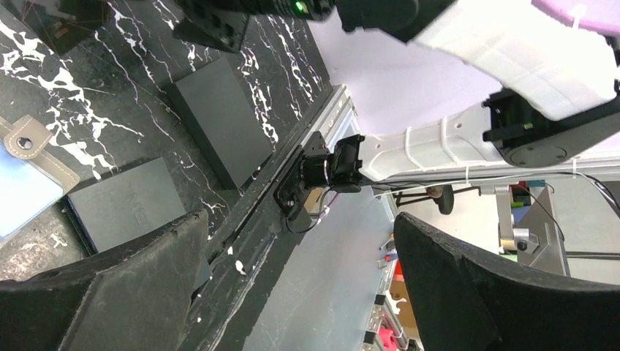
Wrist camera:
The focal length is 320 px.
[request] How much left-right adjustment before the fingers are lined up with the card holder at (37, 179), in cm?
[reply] 21.0 left
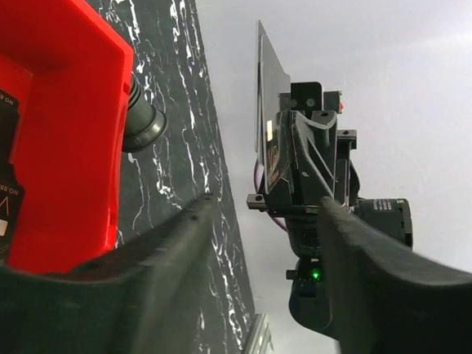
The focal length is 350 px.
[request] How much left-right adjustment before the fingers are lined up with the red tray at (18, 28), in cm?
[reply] 15.0 left
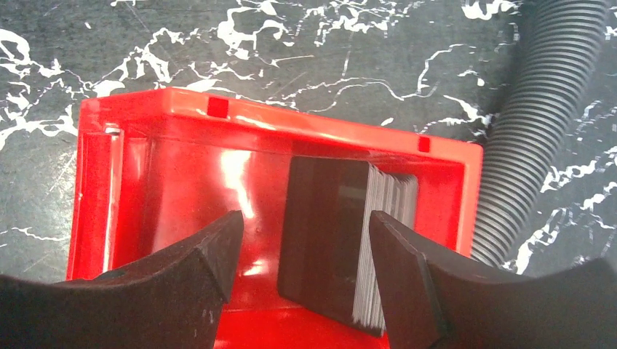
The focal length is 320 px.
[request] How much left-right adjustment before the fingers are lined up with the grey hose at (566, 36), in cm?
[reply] 18.8 right
